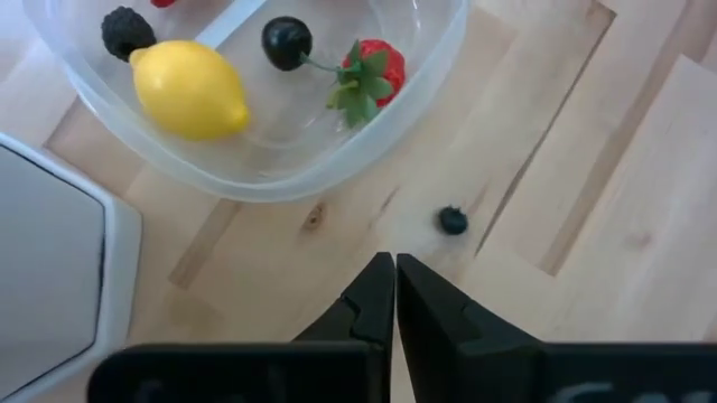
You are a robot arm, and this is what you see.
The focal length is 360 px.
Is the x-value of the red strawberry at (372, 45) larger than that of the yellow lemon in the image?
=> yes
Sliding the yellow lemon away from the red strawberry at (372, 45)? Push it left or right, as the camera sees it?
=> left
